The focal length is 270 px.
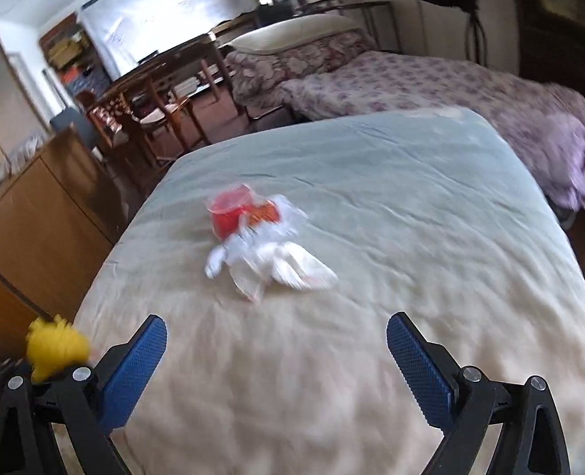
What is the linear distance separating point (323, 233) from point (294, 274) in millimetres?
54

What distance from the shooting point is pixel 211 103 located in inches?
100.72

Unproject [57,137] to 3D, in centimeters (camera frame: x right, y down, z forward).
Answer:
(-111.5, -48.7, 87.1)

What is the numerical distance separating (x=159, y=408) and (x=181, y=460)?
0.134 feet

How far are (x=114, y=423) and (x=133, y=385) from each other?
18 millimetres

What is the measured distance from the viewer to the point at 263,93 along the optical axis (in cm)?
120.8

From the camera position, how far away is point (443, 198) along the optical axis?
19.3cm

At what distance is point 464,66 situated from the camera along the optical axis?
31.23 inches

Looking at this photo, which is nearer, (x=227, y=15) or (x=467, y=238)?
(x=467, y=238)

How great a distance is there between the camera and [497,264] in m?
0.142

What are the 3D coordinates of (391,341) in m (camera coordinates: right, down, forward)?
(0.043, 0.044, 0.105)

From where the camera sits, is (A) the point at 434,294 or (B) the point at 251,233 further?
(B) the point at 251,233

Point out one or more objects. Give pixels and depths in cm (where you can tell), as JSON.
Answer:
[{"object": "yellow net", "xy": [53, 346]}, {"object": "bedspread", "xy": [408, 230], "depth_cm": 18.5}, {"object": "red cup", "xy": [227, 214], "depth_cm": 22.1}]

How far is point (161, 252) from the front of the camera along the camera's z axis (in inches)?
9.95

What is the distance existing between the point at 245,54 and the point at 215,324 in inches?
55.55

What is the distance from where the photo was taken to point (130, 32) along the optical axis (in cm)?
204.1

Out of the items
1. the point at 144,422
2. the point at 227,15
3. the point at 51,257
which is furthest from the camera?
the point at 227,15

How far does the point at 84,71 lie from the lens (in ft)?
7.052
